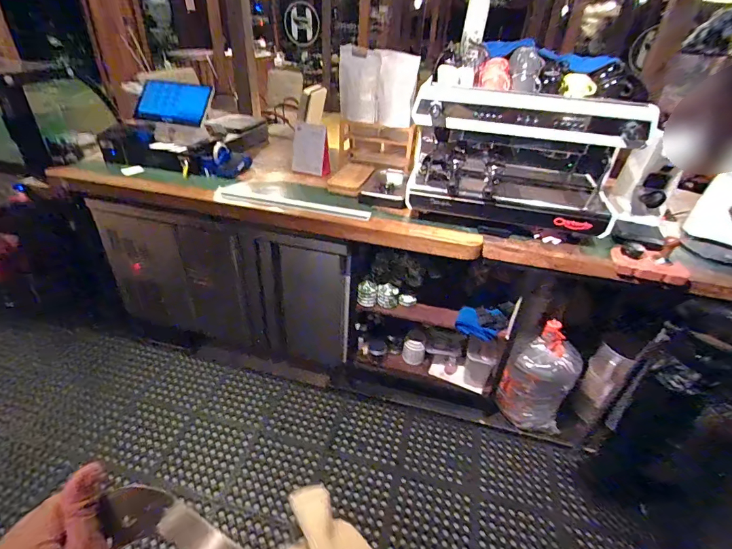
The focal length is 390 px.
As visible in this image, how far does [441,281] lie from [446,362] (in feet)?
1.313

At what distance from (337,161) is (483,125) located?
2.634 ft

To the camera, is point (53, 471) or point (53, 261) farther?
point (53, 261)

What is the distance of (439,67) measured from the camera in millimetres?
1296

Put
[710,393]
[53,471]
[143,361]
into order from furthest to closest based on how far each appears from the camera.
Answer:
[143,361]
[53,471]
[710,393]

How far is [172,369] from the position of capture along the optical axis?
192.8 cm

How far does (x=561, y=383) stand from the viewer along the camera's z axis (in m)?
1.627

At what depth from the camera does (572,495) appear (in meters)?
1.575

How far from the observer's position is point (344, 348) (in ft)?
5.932

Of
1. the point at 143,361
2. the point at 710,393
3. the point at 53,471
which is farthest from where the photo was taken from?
the point at 143,361

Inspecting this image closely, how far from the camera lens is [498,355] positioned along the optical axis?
166.8cm

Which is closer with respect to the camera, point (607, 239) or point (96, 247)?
point (607, 239)

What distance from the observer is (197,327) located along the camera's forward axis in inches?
75.74

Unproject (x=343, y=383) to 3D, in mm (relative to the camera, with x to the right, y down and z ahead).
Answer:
(-106, 523, 1849)

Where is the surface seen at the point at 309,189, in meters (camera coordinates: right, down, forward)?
(-0.252, -0.376, 1.714)

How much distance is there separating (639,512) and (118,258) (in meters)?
2.589

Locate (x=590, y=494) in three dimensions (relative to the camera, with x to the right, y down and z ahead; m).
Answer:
(0.962, 0.942, 1.652)

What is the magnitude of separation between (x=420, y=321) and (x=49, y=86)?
6.904 ft

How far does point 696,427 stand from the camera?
4.383 ft

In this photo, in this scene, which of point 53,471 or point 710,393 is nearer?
point 710,393

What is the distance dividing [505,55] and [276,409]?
167.4cm

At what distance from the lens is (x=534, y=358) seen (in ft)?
5.350

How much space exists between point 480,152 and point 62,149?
6.288 ft
